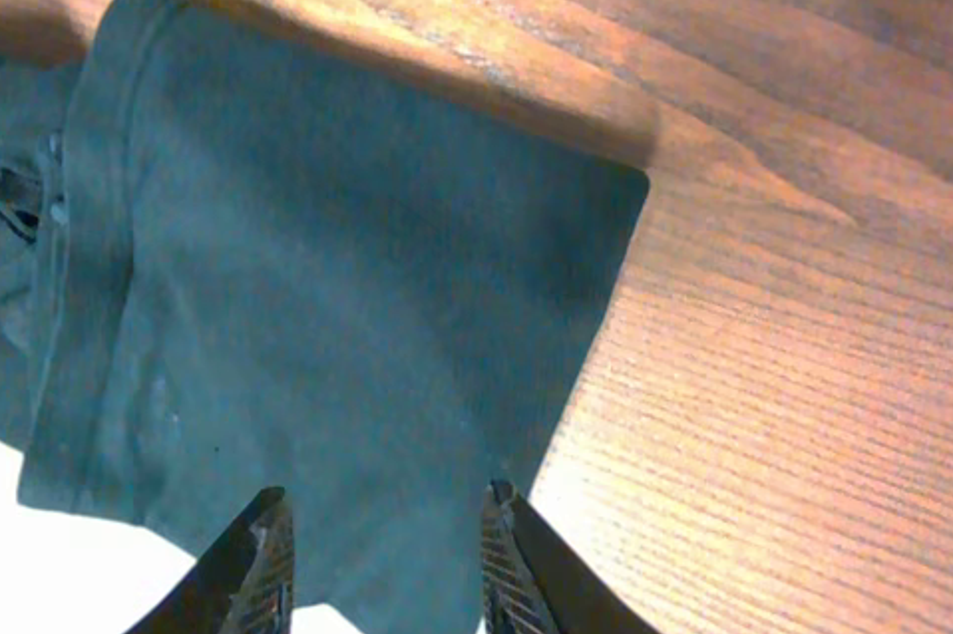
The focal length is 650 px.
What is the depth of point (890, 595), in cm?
19.7
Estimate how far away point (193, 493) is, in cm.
23.2
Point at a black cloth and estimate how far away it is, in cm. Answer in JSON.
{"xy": [221, 269], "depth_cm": 21.1}
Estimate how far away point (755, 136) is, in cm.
19.1
